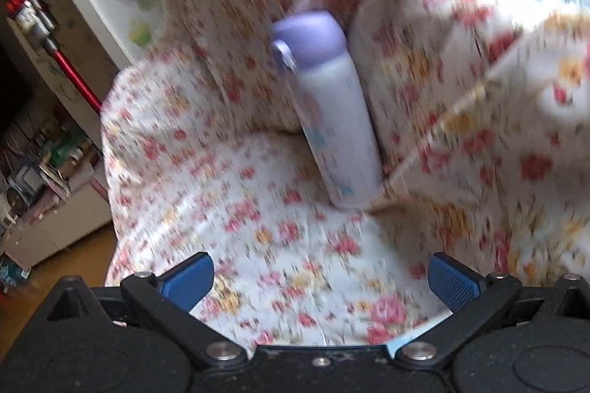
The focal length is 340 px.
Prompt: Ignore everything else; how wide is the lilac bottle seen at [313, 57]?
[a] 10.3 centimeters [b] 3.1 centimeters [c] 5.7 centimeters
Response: c

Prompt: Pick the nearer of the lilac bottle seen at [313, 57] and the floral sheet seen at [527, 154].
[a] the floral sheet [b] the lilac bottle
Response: a

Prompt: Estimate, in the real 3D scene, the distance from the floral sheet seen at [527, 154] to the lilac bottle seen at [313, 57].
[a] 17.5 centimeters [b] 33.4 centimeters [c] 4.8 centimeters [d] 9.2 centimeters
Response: a

